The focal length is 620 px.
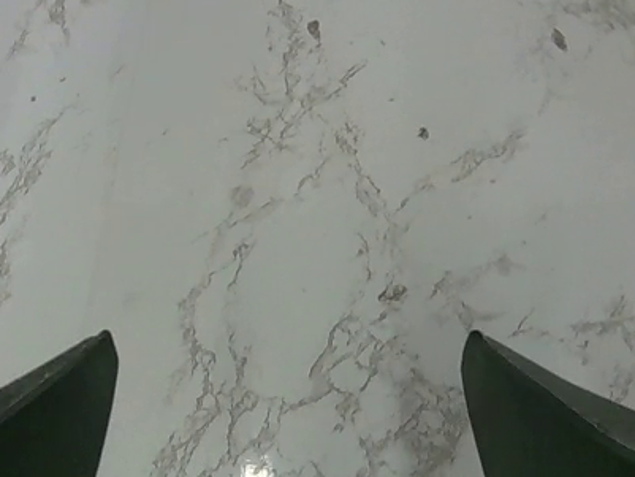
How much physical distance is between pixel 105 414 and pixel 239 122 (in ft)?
0.74

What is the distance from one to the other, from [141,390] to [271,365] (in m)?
0.07

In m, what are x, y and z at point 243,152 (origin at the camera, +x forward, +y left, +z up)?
(0.333, 0.040, 0.046)

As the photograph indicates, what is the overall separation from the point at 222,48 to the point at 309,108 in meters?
0.07

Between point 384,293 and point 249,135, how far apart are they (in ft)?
0.39

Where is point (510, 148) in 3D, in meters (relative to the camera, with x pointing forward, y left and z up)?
(0.295, -0.090, 0.042)

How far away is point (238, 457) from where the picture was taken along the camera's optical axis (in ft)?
0.89

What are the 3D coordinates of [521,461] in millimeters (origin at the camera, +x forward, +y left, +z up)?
(112, -37, -41)

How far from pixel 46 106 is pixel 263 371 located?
0.23m

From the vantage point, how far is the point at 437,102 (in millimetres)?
315

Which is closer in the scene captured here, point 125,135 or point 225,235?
point 225,235

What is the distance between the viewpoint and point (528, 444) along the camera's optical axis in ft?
0.36

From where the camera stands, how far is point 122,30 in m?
0.39

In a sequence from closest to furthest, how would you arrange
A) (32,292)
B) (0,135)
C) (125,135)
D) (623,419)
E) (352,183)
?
(623,419)
(352,183)
(32,292)
(125,135)
(0,135)

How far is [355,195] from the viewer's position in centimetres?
30.6

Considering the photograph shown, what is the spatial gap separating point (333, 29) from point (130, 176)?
140 mm

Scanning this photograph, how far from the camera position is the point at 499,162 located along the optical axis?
0.29m

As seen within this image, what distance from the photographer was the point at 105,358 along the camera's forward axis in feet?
0.46

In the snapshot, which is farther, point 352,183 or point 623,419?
point 352,183

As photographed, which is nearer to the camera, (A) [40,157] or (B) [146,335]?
(B) [146,335]

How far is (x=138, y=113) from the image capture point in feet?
1.19

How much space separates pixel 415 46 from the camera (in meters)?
0.33

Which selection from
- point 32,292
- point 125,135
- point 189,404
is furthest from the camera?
point 125,135
